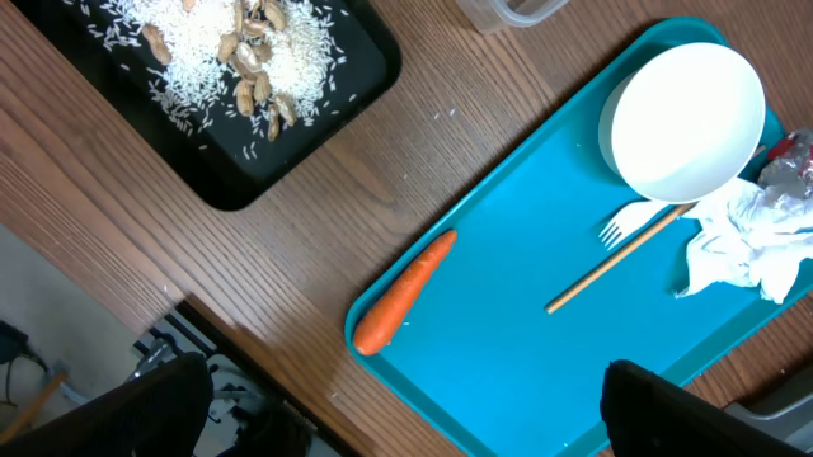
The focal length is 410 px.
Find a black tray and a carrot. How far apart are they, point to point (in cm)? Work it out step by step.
Black tray: pixel (230, 178), depth ≈ 34.3 cm
Carrot: pixel (376, 329), depth ≈ 36.0 cm
Gap across the image ≈ 17.7 cm
Depth gap = 36.0 - 34.3 = 1.7 cm
Distance = sqrt(gap across the image^2 + depth gap^2) = sqrt(17.7^2 + 1.7^2) = 17.8 cm
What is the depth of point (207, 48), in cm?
31.0
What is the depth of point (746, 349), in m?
0.426
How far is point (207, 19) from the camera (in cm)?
30.2
